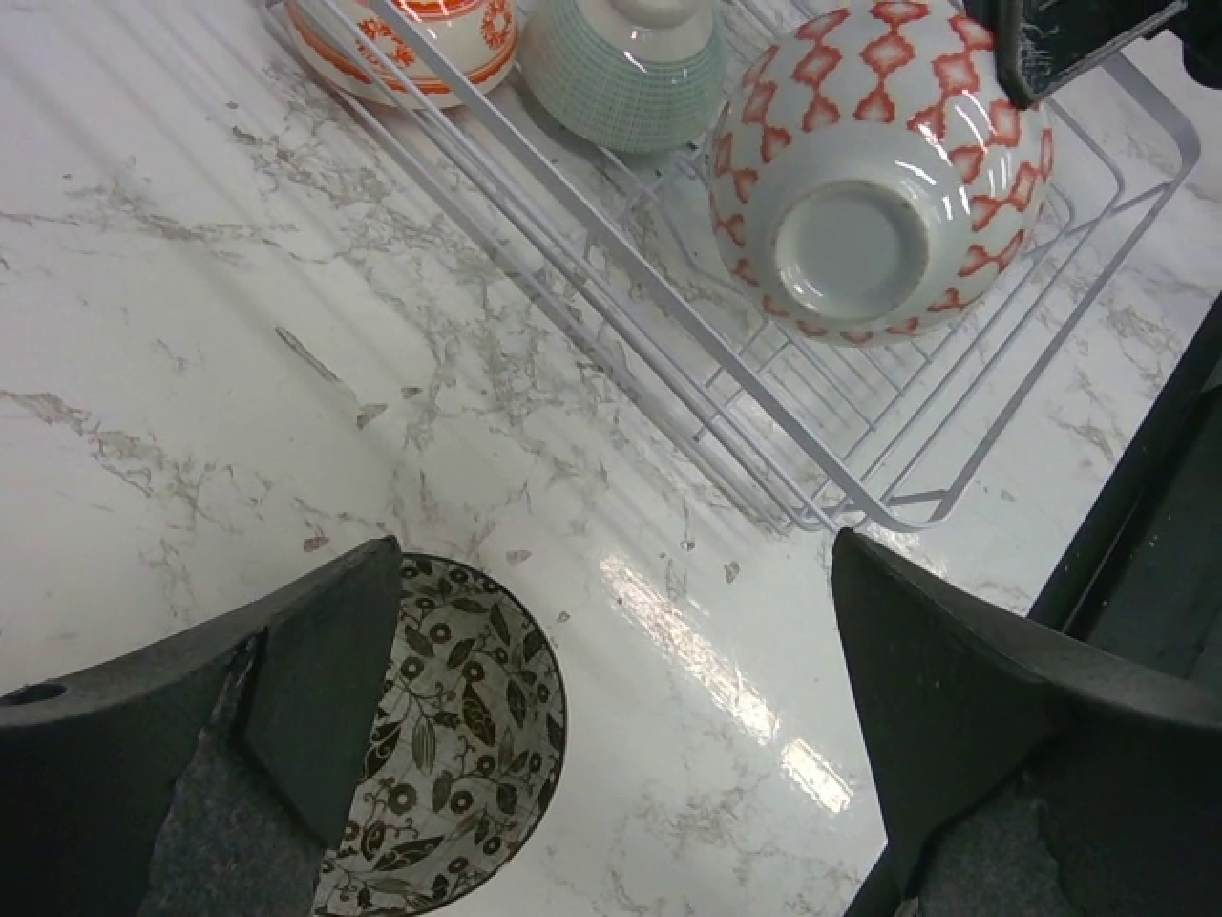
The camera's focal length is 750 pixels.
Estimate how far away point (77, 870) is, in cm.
6.5
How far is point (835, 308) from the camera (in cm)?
24.9
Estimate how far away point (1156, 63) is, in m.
0.60
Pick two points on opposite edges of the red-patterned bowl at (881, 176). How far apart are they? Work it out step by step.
Physical size ≈ 10.7 cm
Opposite edges: (782, 41), (966, 306)
Size in the image = sqrt((966 - 782)^2 + (306 - 41)^2) = 323 px
